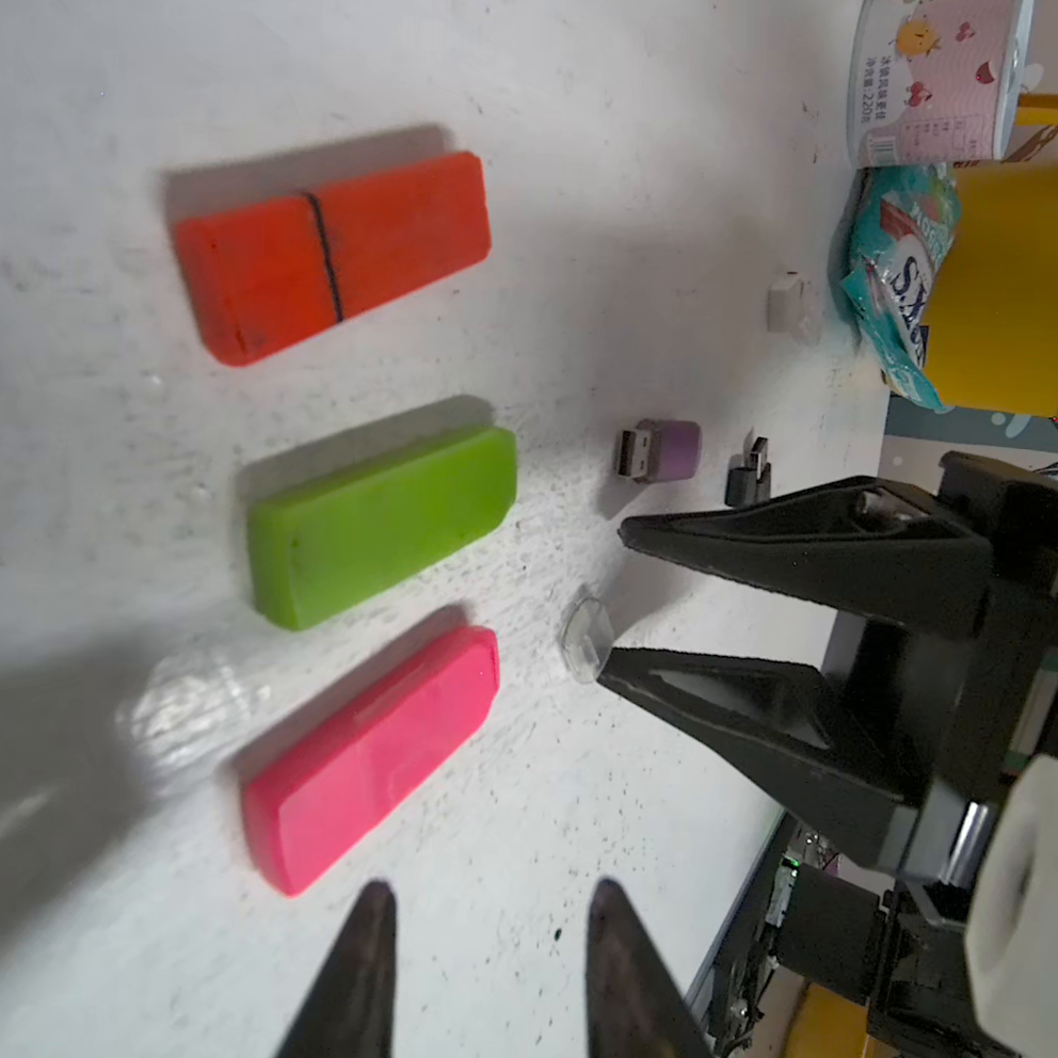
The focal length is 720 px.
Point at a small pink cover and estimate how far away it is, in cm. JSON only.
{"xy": [326, 792], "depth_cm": 11.3}
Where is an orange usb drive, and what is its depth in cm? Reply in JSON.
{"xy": [291, 263], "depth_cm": 9.1}
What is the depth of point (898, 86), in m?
0.326
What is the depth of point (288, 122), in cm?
9.6
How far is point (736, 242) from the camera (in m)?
0.245
